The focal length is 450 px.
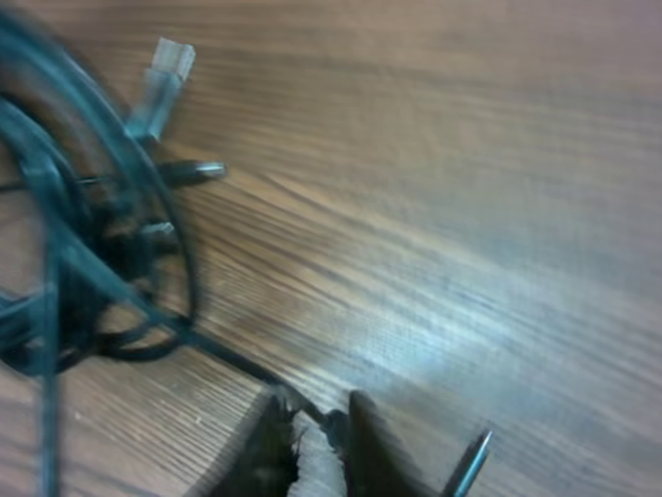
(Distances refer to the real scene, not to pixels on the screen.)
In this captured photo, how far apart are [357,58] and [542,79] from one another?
104 millimetres

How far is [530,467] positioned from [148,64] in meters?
0.32

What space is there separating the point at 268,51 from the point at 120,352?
0.20 metres

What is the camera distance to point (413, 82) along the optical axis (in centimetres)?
25.4

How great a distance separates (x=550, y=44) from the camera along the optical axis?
24.5cm

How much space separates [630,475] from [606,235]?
0.337 ft

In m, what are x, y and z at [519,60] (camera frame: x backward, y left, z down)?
(-0.246, -0.104, -0.104)

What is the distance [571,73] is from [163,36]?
0.26 meters

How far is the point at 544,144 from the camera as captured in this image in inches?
9.04

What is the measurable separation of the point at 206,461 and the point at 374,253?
131 millimetres

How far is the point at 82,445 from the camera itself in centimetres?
22.8

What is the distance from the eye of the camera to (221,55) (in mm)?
288

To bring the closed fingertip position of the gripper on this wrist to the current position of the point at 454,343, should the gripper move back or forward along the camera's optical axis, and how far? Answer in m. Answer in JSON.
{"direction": "forward", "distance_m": 0.114}

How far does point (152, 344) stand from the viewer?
23.7 cm

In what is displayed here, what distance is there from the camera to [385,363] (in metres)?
0.21

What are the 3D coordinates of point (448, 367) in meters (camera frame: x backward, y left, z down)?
(-0.207, -0.054, 0.055)

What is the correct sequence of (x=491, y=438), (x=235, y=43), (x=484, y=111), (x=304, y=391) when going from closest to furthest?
1. (x=491, y=438)
2. (x=304, y=391)
3. (x=484, y=111)
4. (x=235, y=43)

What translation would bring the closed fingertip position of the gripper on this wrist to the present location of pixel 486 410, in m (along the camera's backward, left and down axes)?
(-0.103, -0.070, 0.037)

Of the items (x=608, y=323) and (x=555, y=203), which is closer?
(x=608, y=323)

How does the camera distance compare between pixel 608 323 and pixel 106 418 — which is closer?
pixel 608 323

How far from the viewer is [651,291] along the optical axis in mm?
200

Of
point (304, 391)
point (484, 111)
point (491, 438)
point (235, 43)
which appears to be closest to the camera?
point (491, 438)

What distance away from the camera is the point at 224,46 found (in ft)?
0.95

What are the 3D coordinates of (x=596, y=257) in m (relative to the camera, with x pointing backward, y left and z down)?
(-0.209, -0.123, 0.004)

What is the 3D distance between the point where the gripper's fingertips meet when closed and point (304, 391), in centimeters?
12.6

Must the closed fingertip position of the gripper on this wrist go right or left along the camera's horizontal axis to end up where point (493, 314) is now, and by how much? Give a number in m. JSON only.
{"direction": "right", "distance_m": 0.077}
